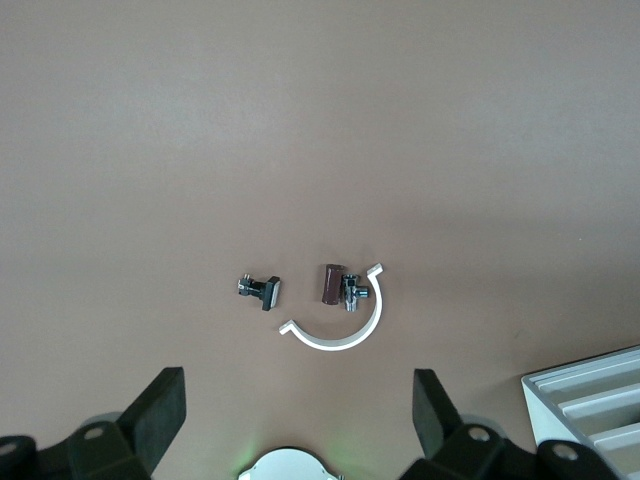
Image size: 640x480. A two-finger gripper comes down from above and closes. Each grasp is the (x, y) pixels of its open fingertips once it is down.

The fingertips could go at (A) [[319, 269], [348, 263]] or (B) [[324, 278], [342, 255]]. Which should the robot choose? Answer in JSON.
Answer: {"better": "A", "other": "finger_hits_object"}

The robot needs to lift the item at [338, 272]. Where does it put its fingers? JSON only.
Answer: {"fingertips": [[334, 307], [351, 268]]}

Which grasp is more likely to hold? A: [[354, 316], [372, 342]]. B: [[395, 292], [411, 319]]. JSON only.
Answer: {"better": "A", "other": "misses"}

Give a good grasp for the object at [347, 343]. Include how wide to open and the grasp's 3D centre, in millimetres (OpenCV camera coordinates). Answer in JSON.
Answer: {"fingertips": [[348, 320], [367, 346]], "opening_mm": 57, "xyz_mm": [59, 151, 652]}

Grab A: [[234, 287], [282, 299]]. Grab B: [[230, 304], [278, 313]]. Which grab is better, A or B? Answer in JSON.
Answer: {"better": "A", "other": "slips"}

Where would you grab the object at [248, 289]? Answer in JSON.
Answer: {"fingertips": [[262, 269], [267, 314]]}

